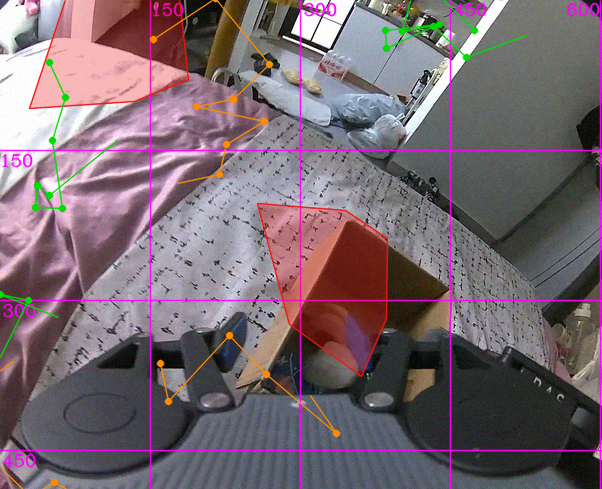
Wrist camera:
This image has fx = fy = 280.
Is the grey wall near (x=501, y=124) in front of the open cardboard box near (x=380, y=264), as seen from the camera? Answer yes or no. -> No
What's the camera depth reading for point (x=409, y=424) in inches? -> In camera coordinates, point (x=409, y=424) has a depth of 1.9 inches.
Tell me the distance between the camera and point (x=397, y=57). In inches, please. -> The depth of point (x=397, y=57) is 73.7 inches.
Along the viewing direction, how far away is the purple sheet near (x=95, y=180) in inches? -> The distance from the camera to the purple sheet near (x=95, y=180) comes out to 12.0 inches.
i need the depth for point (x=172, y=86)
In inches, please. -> Judging by eye, point (x=172, y=86) is 18.8 inches from the camera.
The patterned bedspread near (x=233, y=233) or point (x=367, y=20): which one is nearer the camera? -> Of point (x=367, y=20) and the patterned bedspread near (x=233, y=233), the one nearer the lens is the patterned bedspread near (x=233, y=233).
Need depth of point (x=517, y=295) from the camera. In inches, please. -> The camera is separated from point (x=517, y=295) by 20.4 inches.
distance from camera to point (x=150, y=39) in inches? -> Relative to the camera, point (x=150, y=39) sits at a depth of 29.0 inches.
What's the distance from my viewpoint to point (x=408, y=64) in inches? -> The depth of point (x=408, y=64) is 74.0 inches.
